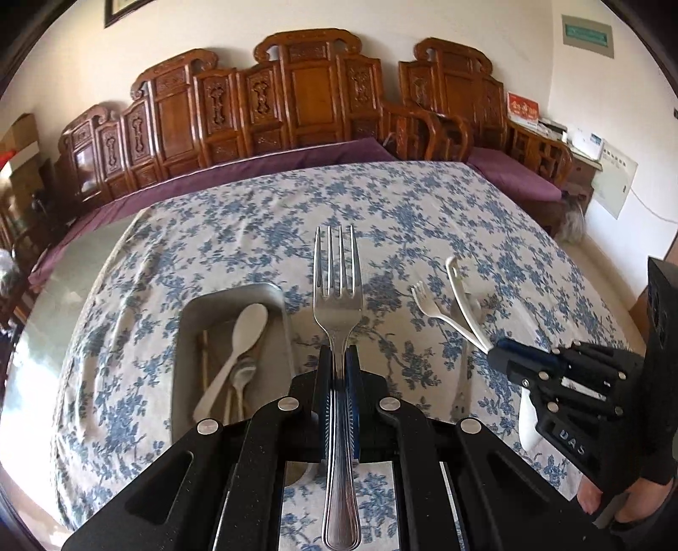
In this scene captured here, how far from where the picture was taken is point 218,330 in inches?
11.73

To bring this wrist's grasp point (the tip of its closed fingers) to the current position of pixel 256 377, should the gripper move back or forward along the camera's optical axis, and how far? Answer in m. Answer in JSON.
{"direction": "forward", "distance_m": 0.129}

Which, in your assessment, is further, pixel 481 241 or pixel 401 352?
pixel 481 241

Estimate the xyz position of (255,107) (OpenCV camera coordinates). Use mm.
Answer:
(-398, -867, 978)

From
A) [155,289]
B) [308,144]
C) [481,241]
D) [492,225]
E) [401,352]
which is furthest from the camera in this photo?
[308,144]

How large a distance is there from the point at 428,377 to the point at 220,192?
24.04 inches

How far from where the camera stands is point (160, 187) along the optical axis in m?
0.995

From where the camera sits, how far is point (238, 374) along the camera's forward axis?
9.80 inches

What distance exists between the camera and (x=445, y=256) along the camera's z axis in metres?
0.382

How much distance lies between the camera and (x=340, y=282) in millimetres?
152

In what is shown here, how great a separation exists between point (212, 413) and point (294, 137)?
4.025 feet

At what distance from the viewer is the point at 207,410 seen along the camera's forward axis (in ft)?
0.700

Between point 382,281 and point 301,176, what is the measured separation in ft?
1.317

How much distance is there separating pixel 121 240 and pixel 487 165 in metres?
1.315

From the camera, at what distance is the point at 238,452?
0.065 meters

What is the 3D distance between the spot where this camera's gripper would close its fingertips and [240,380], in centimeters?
16.4

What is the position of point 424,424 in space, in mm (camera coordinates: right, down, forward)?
(26, 42, 69)

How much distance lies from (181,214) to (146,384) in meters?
0.414

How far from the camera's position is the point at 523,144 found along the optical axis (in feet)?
3.367

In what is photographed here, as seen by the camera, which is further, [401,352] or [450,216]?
[450,216]

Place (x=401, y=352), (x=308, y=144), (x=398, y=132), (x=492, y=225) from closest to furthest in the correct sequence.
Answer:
(x=401, y=352), (x=492, y=225), (x=398, y=132), (x=308, y=144)

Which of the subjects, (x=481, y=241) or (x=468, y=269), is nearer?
(x=468, y=269)

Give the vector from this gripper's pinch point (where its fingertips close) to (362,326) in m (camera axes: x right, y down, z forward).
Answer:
(0.028, 0.010, 0.171)

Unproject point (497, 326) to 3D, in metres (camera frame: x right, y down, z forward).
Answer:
(0.204, 0.048, 0.289)

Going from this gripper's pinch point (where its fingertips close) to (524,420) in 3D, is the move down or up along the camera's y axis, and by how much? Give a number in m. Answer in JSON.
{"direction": "down", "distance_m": 0.053}

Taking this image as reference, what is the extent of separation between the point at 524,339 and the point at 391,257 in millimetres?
226

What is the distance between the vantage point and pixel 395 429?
7.1 centimetres
